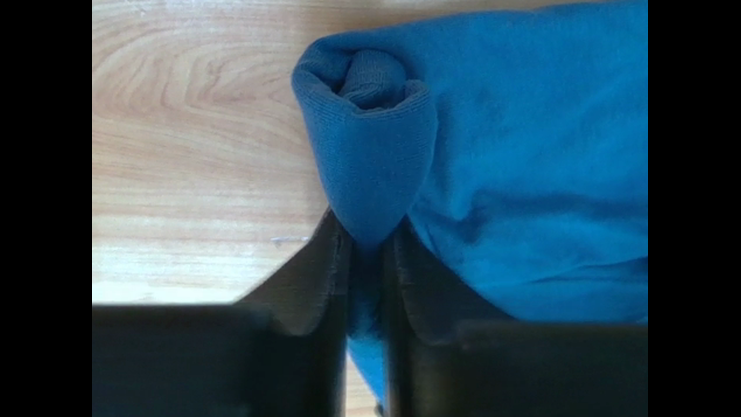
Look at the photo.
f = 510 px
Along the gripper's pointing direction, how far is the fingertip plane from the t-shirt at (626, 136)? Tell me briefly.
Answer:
Roughly 19 mm ahead of the tips.
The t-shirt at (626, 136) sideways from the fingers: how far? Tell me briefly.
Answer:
77 mm to the right, more or less.
